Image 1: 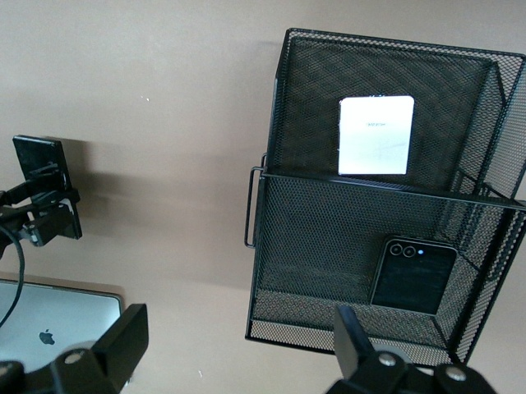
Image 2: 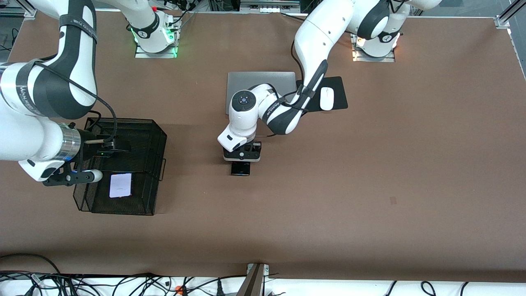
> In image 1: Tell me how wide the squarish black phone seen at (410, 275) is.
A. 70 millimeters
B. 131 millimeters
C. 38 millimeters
A
